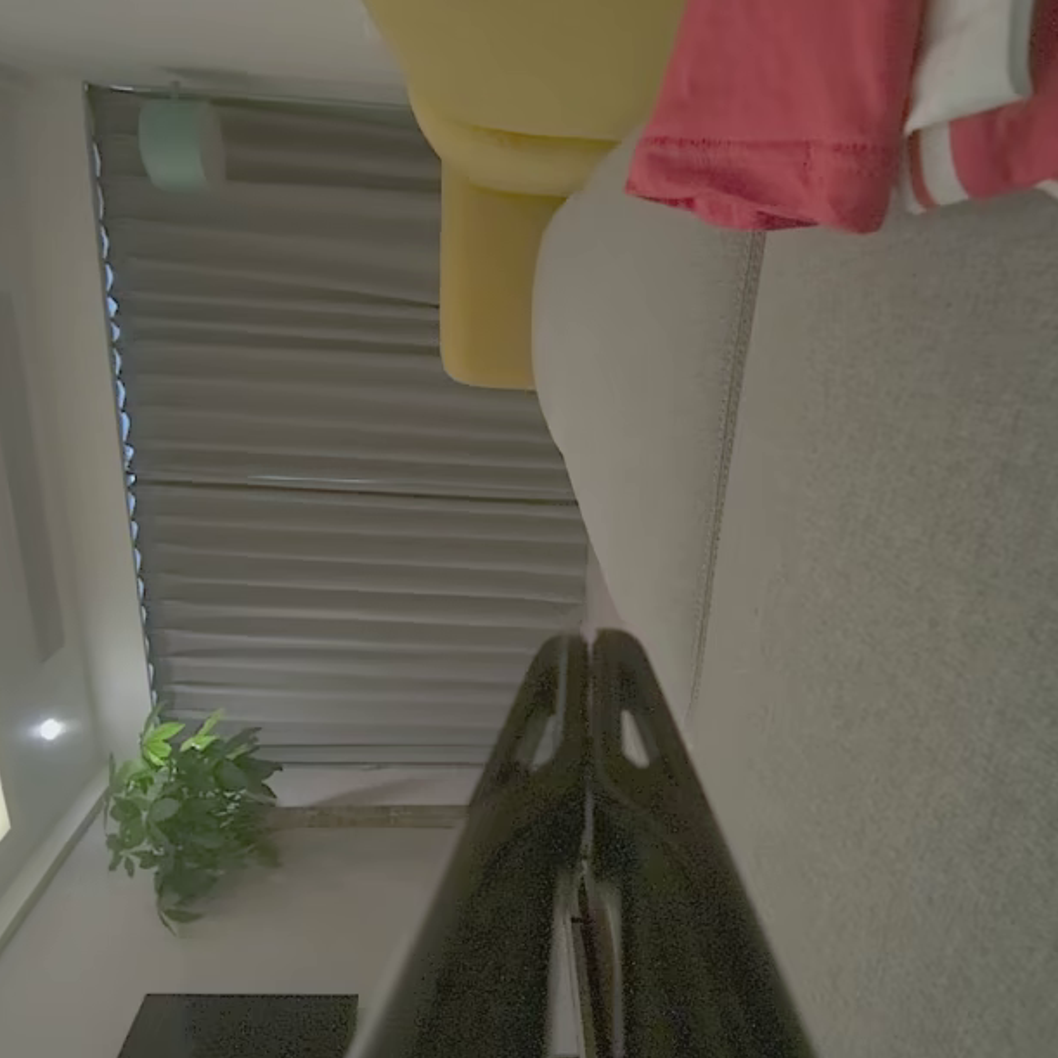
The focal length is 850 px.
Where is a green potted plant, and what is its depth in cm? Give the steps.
Location: (189, 809)
Opposite edges: (107, 814), (268, 820)
Apparent size = √((268 - 107)² + (820 - 814)²) = 161 px
Real size ≈ 62.7 cm
Depth = focal length × real size / apparent size = 850 × 62.7 / 161 = 331.0 cm
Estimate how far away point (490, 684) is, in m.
4.248
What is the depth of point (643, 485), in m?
0.715
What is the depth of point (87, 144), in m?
3.239
